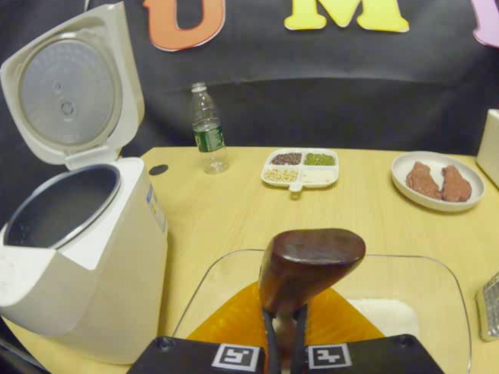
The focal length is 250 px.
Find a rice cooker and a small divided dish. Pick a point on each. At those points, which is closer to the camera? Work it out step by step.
Rice cooker: at (89, 266), depth ≈ 12.8 cm
Small divided dish: at (292, 174), depth ≈ 50.5 cm
Comparison: 12.8 < 50.5
Answer: rice cooker
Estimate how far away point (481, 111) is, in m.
0.546
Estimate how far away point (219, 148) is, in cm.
53.1
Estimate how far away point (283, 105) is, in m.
0.682
